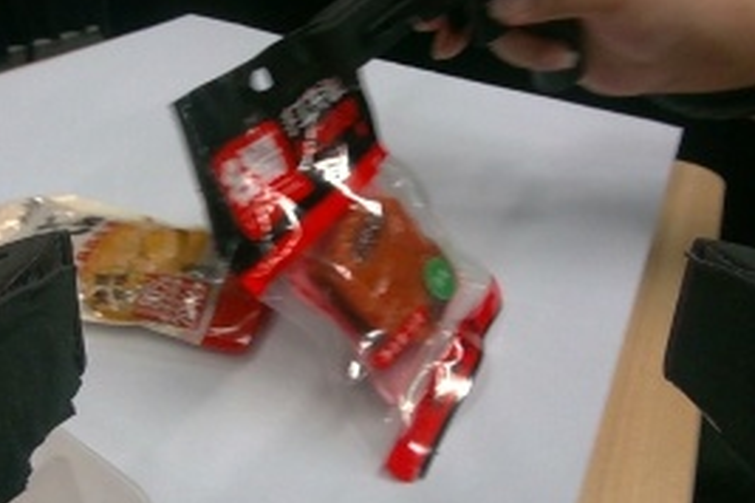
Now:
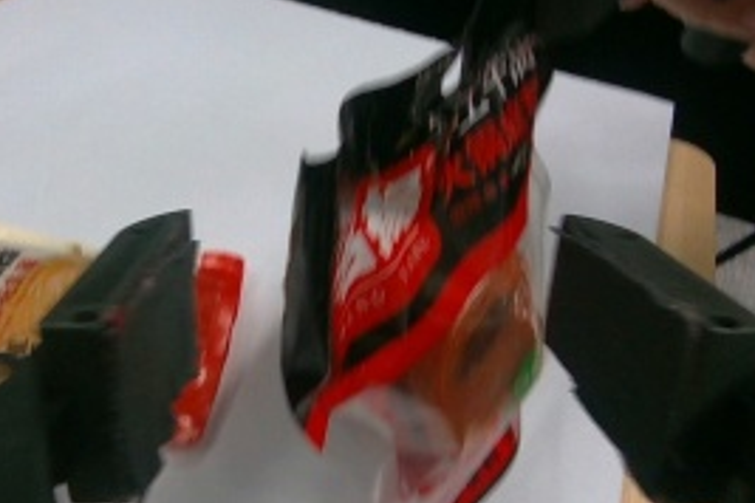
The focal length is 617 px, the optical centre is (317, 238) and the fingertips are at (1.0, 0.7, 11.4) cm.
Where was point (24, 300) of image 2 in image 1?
[108, 247]
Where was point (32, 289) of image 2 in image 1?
[115, 240]
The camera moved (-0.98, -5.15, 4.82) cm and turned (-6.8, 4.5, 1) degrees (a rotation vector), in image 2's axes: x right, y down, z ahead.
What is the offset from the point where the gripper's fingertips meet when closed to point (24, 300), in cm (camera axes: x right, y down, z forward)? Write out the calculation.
Match in image 1: (108, 247)
Lens distortion: small
Without the rotation = (108, 247) rotated by (6.8, -4.5, -1) degrees = (51, 177)
Shift in y = 177 − 300 = -123 px
Pixels from centre = 177 − 238 = -61 px
Depth = (focal length × move down − pixels from centre × move ahead) ÷ shift = (617 × (-5.15) − (-61) × 4.82) ÷ (-123) = (-3177.55 − (-294.02)) ÷ (-123) = -2883.53 ÷ (-123) = 23.4 cm
Right of the camera = (x − centre x) × depth ÷ focal length = (24 − 317) × 23.4 ÷ 617 = -11.1 cm
Down from the camera = (y − centre y) × depth ÷ focal length = (300 − 238) × 23.4 ÷ 617 = 2.4 cm
From the fingertips = (right, down, depth) − fingertips = (-11.1, 2.4, 23.4) − (1.0, 0.7, 11.4) = (-12.1, 1.7, 12.0) cm
Between the fingers? no
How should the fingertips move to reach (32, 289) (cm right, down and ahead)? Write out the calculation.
Match in image 1: (115, 240)
Lens distortion: small
Without the rotation = (115, 240) rotated by (6.8, -4.5, -1) degrees = (58, 169)
Shift in y = 169 − 289 = -120 px
Pixels from centre = 169 − 238 = -69 px
Depth = (focal length × move down − pixels from centre × move ahead) ÷ shift = (617 × (-5.15) − (-69) × 4.82) ÷ (-120) = (-3177.55 − (-332.58)) ÷ (-120) = -2844.97 ÷ (-120) = 23.7 cm
Right of the camera = (x − centre x) × depth ÷ focal length = (32 − 317) × 23.7 ÷ 617 = -10.9 cm
Down from the camera = (y − centre y) × depth ÷ focal length = (289 − 238) × 23.7 ÷ 617 = 2.0 cm
From the fingertips = (right, down, depth) − fingertips = (-10.9, 2.0, 23.7) − (1.0, 0.7, 11.4) = (-11.9, 1.3, 12.3) cm
Between the fingers? no
